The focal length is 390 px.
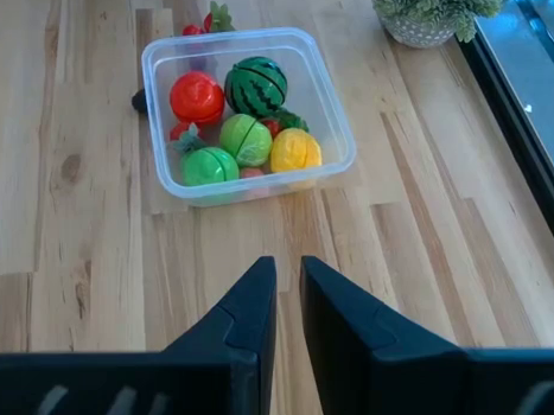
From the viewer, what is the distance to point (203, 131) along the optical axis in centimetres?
41.9

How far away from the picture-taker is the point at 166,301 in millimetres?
339

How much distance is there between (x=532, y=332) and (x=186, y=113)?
401 millimetres

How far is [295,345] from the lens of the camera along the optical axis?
13.20 inches

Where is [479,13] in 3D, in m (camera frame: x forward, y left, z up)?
(0.458, -0.235, 0.225)

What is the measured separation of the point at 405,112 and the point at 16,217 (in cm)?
44.6

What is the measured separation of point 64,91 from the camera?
16.68 inches

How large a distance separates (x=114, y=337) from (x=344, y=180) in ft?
0.902

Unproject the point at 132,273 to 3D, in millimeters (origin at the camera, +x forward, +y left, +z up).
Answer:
(345, 134, -61)

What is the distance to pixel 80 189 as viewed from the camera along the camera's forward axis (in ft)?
1.225

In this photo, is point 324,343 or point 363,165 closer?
point 324,343

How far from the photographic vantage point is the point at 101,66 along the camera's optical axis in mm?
447

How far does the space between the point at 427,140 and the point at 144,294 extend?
360 mm

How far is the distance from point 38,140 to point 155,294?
0.215 meters

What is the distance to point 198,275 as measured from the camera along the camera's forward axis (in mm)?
354

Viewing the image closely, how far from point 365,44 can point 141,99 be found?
0.308m

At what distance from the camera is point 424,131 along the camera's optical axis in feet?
1.544

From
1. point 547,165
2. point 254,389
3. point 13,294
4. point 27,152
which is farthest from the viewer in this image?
point 547,165

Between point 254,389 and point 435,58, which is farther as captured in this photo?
point 435,58

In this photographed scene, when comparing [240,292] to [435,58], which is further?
[435,58]

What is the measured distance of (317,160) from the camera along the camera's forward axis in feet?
1.244

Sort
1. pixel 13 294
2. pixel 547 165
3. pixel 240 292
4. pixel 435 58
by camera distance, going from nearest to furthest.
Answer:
pixel 240 292, pixel 13 294, pixel 547 165, pixel 435 58

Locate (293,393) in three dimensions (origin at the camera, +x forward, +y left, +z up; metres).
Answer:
(0.318, -0.013, -0.153)
